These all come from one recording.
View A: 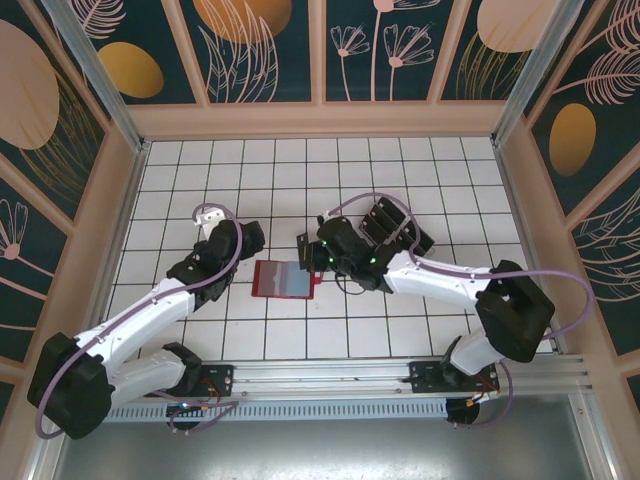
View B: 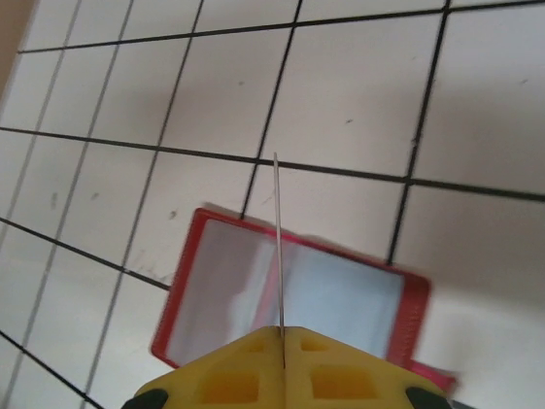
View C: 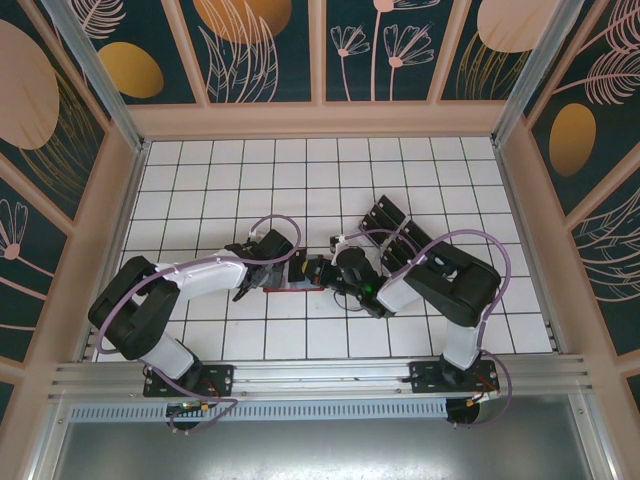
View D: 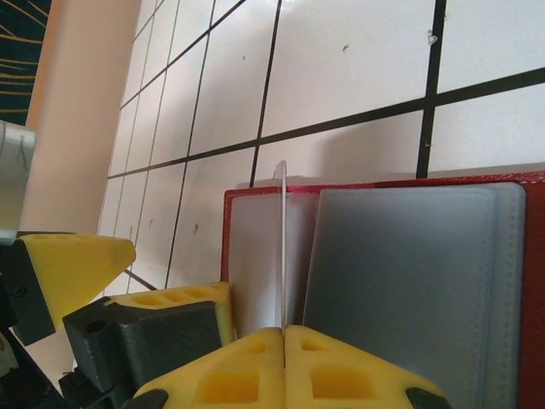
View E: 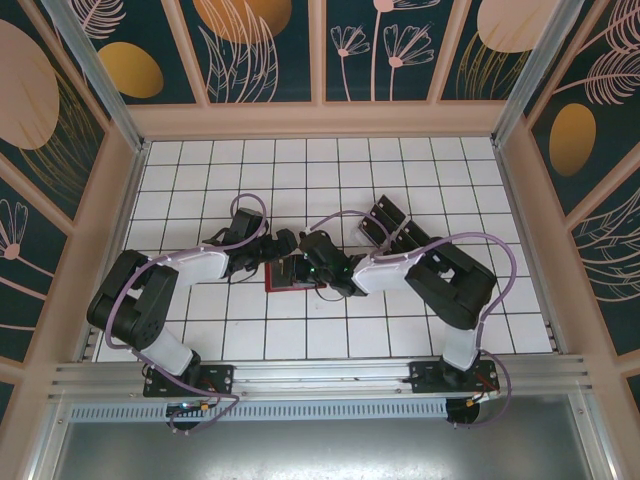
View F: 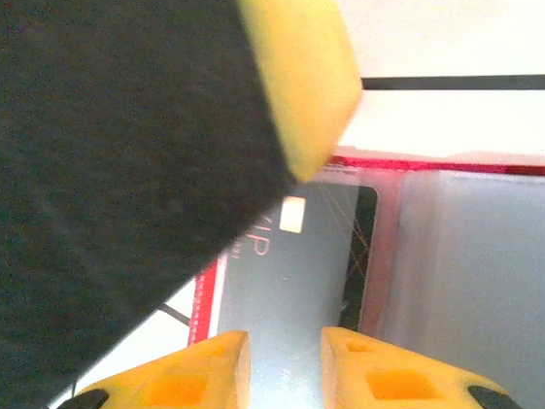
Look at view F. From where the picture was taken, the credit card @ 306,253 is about 0.122 m away.
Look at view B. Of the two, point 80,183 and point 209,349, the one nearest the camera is point 209,349.
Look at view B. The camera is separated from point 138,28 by 0.364 m.
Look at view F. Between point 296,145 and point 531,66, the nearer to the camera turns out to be point 296,145.
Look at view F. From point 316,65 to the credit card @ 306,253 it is 0.086 m.
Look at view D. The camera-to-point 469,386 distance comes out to 0.081 m.
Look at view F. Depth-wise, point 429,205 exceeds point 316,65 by 0.062 m.
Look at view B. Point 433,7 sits 0.218 m from the camera.
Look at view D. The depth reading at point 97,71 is 0.587 m.
